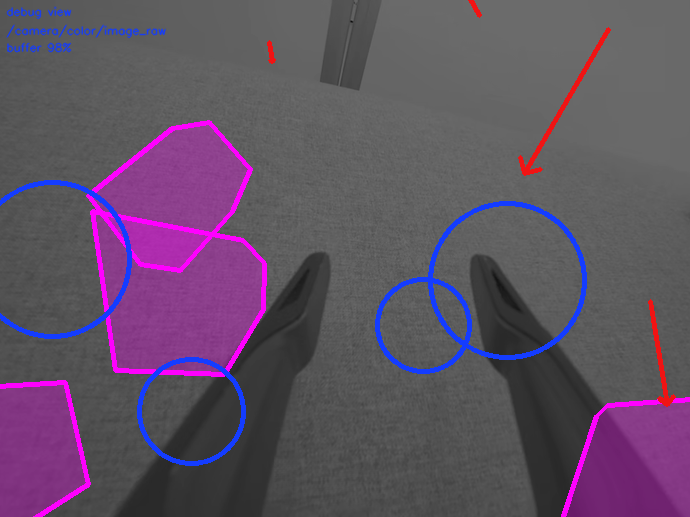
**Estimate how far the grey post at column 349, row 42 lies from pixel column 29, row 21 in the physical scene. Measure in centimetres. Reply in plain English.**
approx 48.1 centimeters

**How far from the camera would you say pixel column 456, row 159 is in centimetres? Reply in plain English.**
Close to 26.7 centimeters.

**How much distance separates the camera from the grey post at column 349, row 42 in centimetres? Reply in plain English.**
That's 57.7 centimeters.

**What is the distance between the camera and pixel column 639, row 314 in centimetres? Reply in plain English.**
It's 18.9 centimeters away.

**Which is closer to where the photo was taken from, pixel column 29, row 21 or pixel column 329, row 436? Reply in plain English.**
I'd say pixel column 329, row 436.

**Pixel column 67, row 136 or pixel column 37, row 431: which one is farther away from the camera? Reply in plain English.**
Pixel column 67, row 136, it's more distant.

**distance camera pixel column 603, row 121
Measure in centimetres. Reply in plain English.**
Its depth is about 69.6 centimeters.

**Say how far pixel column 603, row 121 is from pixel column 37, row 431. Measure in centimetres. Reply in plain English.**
I get 95.4 centimeters.

